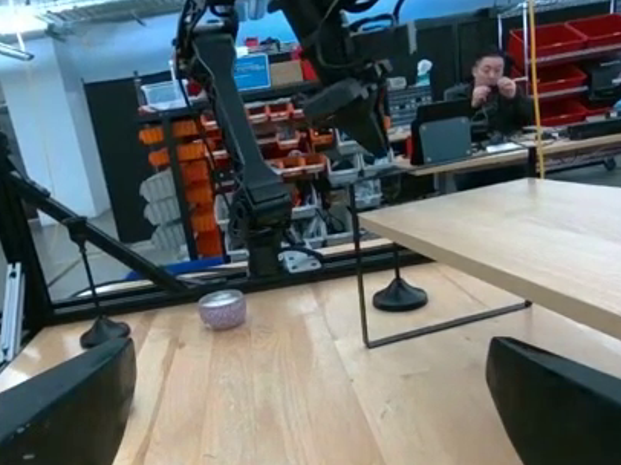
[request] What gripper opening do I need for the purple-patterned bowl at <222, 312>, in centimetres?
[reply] Roughly 5.9 cm.
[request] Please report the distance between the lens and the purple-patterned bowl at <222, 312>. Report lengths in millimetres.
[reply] About 634 mm from the camera.
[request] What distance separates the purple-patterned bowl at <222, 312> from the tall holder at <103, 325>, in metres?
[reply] Just about 0.182 m.
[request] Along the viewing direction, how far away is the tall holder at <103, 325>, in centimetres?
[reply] The tall holder at <103, 325> sits about 69.2 cm away.
